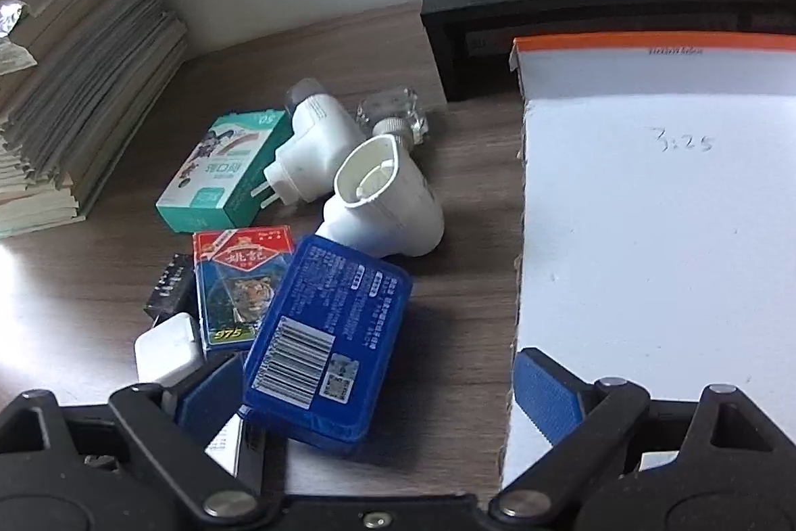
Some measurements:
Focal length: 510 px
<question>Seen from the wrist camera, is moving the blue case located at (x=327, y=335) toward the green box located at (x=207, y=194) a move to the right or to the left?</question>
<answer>left</answer>
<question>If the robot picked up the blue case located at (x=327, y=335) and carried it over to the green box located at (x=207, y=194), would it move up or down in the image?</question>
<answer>up</answer>
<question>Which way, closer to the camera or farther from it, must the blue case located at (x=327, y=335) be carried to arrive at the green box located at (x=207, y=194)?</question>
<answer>farther</answer>
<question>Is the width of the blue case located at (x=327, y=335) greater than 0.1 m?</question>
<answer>no</answer>
